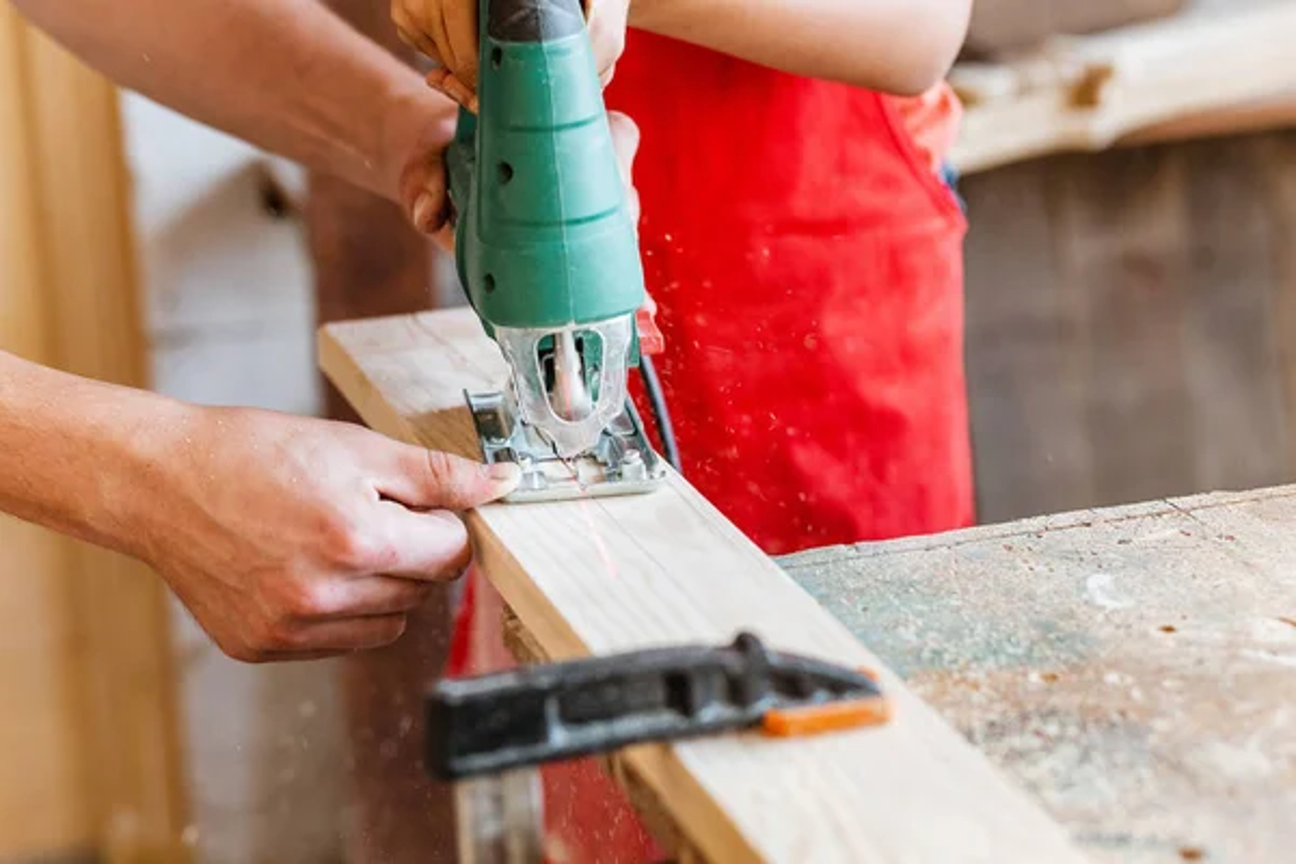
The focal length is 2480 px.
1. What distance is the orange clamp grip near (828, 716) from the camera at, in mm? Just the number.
733
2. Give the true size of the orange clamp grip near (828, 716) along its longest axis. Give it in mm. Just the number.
39
